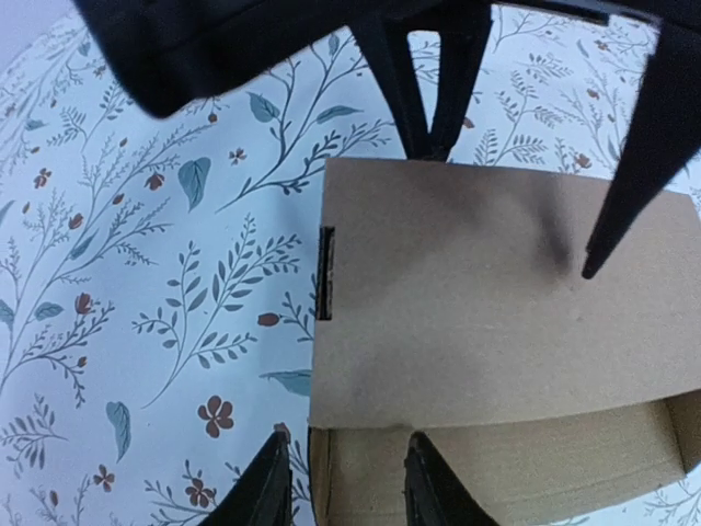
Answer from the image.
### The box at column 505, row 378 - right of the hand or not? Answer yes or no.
yes

